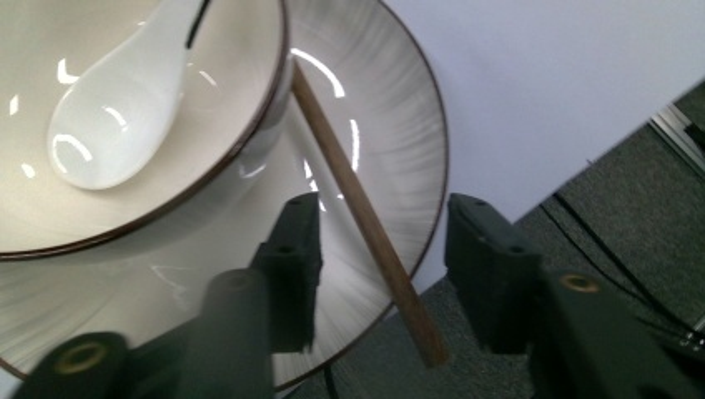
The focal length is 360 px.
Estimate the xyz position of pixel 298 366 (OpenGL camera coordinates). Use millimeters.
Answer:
(-17, -54, -117)

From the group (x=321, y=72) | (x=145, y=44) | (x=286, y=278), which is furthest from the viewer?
(x=321, y=72)

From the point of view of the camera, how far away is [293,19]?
161 millimetres

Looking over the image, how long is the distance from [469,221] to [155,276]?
0.12 metres

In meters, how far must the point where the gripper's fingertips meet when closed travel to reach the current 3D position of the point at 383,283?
0.03

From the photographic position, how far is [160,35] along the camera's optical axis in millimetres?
112

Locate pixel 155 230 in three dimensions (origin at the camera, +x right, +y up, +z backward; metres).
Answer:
(-0.048, -0.008, -0.087)

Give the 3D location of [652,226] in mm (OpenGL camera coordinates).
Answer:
(700, -65, -834)

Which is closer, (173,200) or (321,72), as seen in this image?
(173,200)

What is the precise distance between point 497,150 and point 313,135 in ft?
0.29

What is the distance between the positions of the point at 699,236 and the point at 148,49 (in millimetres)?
1135

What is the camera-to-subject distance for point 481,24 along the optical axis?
7.29 inches

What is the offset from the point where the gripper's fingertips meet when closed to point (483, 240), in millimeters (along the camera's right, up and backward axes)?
(19, -2, 35)

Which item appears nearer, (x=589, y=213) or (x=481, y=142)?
(x=481, y=142)

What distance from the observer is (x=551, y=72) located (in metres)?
0.18

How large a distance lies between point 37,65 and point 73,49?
0.01 metres

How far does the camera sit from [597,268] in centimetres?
80.7

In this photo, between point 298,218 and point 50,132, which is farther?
point 50,132

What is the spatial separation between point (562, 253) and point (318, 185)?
0.83 m

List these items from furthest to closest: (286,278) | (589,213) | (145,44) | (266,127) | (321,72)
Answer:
(589,213), (321,72), (145,44), (266,127), (286,278)

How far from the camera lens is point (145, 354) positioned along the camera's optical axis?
5.6 cm

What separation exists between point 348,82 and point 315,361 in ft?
0.37

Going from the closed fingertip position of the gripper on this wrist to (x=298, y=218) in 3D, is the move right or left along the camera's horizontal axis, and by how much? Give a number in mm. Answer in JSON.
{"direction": "left", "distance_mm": 21}

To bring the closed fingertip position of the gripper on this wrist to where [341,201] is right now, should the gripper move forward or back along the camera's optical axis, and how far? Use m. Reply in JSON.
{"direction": "forward", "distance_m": 0.036}

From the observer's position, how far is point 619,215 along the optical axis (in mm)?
837

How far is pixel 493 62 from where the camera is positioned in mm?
180

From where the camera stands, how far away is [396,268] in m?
0.12
